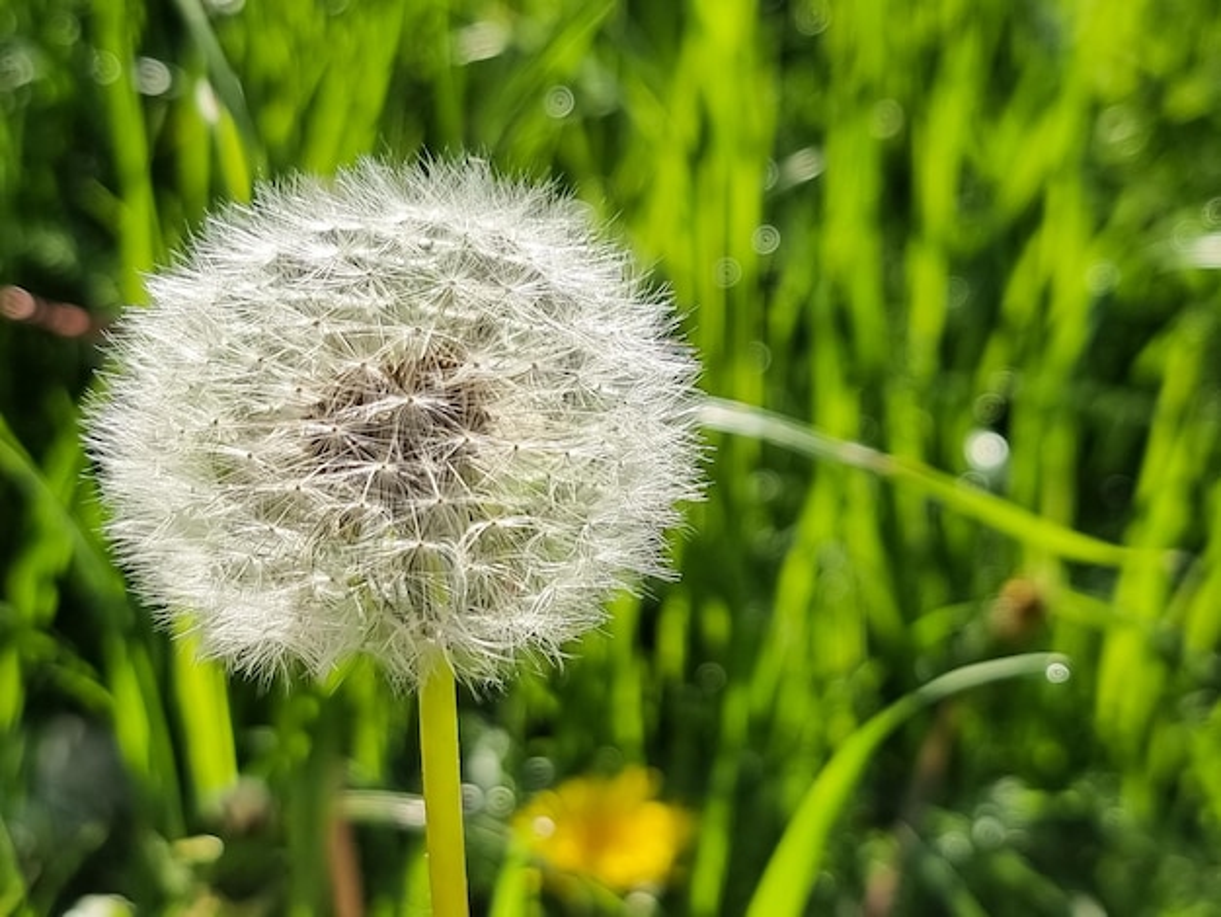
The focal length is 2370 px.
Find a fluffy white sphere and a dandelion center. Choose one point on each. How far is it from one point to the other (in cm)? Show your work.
Fluffy white sphere: pixel (393, 424), depth ≈ 16.9 cm
Dandelion center: pixel (398, 428), depth ≈ 16.8 cm
Offset across the image ≈ 0.1 cm
Depth offset = 16.9 - 16.8 = 0.1 cm
Total distance = √(offset across the image² + depth offset²) = √(0.1² + 0.1²) = 0.1 cm
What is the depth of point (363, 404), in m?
0.171
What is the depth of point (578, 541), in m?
0.174
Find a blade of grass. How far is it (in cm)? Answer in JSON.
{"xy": [917, 480], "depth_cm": 22.4}
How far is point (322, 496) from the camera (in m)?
0.165
